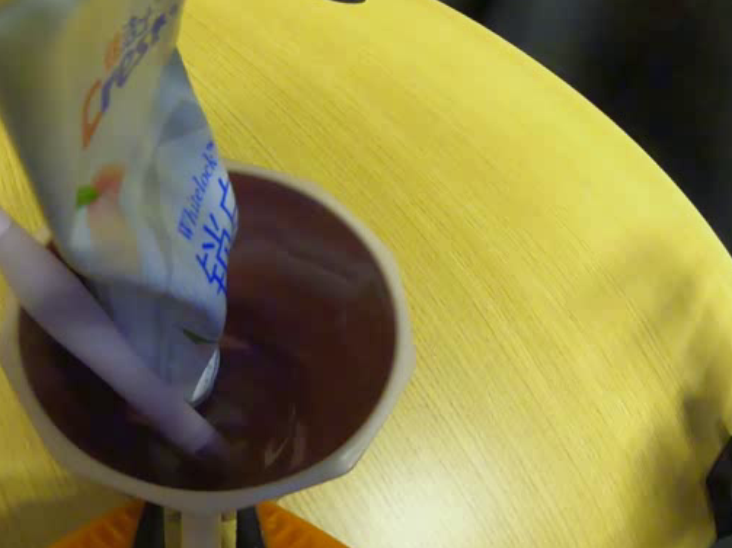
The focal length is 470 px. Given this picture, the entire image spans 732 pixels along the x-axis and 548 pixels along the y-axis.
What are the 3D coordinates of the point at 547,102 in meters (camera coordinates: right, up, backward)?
(0.178, 0.170, -0.377)

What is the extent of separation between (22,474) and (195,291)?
0.134m

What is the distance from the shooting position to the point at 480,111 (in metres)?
0.327

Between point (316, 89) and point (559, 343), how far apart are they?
0.738 feet

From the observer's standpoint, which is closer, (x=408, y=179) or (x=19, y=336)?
(x=19, y=336)

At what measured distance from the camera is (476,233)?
0.256m

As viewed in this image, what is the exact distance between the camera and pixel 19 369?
6.3 cm

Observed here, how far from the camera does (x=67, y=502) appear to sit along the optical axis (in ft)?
0.415

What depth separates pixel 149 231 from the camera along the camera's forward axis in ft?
0.214

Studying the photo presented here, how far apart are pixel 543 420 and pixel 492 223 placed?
0.407 feet

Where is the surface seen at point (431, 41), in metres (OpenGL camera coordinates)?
(0.077, 0.232, -0.373)

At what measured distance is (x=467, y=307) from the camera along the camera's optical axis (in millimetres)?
228

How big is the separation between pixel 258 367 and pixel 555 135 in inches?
12.56

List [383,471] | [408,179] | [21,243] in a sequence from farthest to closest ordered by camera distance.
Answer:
[408,179], [383,471], [21,243]

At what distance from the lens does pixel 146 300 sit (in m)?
0.068

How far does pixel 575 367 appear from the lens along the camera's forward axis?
0.234 meters

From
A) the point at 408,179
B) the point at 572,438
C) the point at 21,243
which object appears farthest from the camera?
the point at 408,179

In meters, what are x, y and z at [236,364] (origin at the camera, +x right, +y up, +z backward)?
(-0.044, -0.036, -0.155)

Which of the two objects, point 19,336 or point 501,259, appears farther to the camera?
point 501,259

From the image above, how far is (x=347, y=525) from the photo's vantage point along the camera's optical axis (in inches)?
6.22

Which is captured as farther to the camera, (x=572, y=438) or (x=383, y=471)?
(x=572, y=438)

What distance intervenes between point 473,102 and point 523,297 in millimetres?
180

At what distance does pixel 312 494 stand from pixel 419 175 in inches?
7.77
